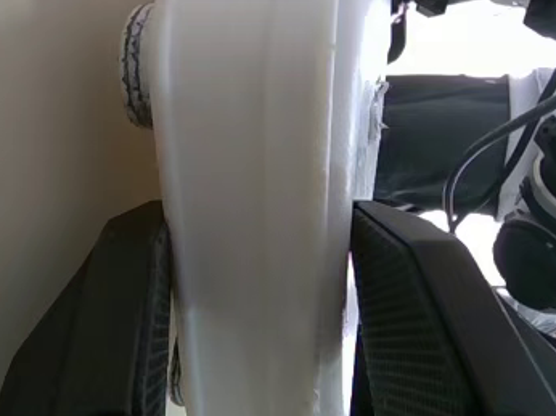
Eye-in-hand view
- Now find how far the spot at (188, 395) is from the spot at (338, 336). I need it in inches. A rough figure will do.
- 1 inch
- Compared with the spot at (338, 336), is the spot at (182, 82) farther from the camera?
A. No
B. Yes
- A.
- I want to know how far the spot at (232, 132) is from the camera. I need it in inches. A rough figure will do.
- 3 inches
- What's the distance from my viewpoint to the spot at (188, 395)?
A. 8 inches
B. 32 inches
C. 4 inches
D. 16 inches
- C.
